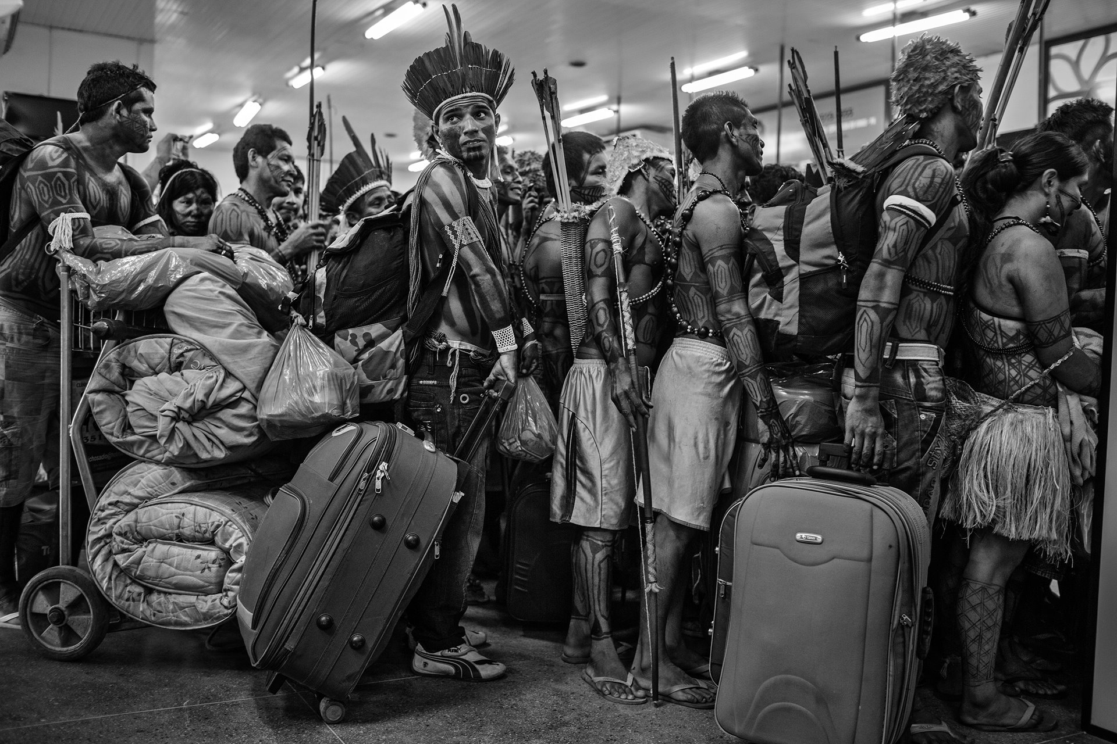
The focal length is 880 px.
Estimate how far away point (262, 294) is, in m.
2.90
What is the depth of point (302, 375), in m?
2.50
